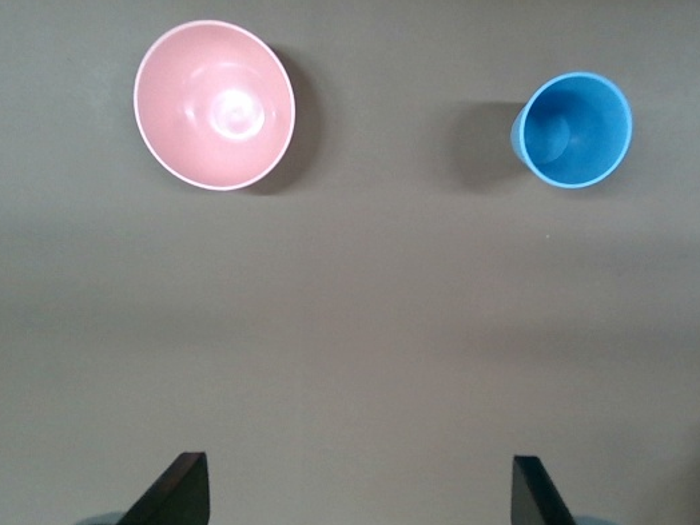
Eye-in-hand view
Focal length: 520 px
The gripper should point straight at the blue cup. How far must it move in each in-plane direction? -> To aim the arm at the blue cup, jog it 17.3 cm to the right and 15.8 cm up.
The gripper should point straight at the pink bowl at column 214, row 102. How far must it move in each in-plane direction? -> To aim the arm at the pink bowl, jog it 15.5 cm to the left and 18.4 cm up.
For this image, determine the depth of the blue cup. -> From the lens, the blue cup is about 46.5 cm away.
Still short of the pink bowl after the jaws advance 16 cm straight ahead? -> Yes
